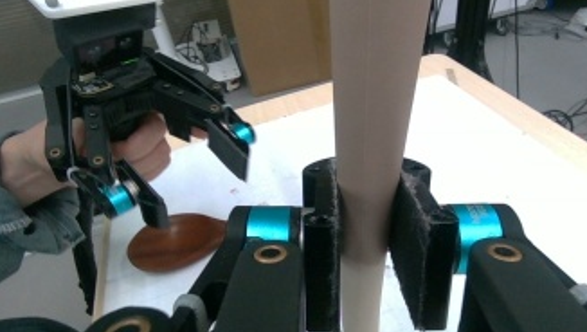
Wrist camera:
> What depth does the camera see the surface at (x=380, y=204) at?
Approx. 9.1 centimetres.
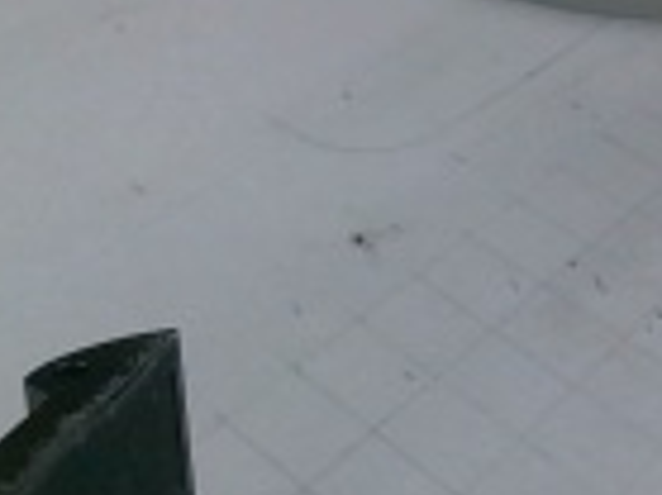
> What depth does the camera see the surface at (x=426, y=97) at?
Approx. 29.7 centimetres.
